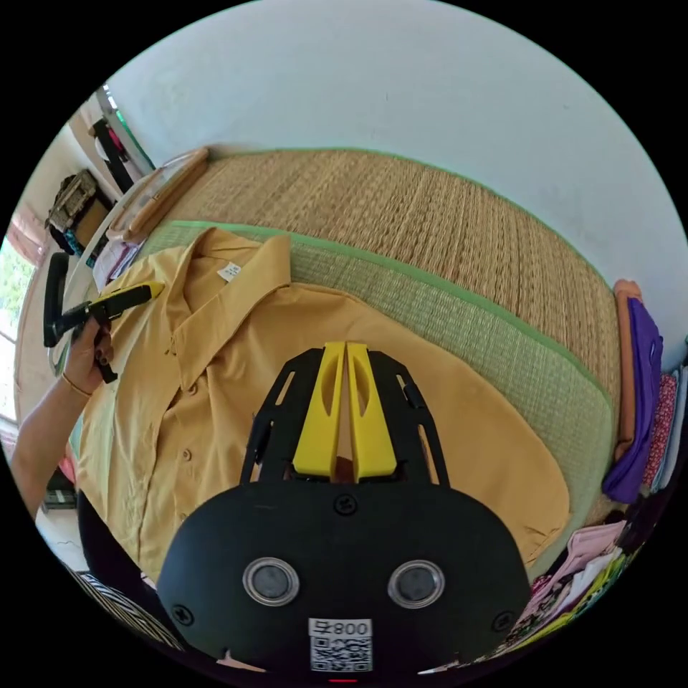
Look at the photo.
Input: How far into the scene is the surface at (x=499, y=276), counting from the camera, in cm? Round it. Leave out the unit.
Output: 18
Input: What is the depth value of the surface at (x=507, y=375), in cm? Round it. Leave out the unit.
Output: 16
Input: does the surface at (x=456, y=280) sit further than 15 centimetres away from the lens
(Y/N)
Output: Y.
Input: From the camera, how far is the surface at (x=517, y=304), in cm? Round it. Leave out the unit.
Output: 17
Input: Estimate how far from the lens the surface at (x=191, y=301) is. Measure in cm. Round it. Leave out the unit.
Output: 20
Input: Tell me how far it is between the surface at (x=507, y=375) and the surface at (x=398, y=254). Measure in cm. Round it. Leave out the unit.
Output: 17
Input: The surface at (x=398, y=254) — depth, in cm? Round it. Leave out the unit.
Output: 19
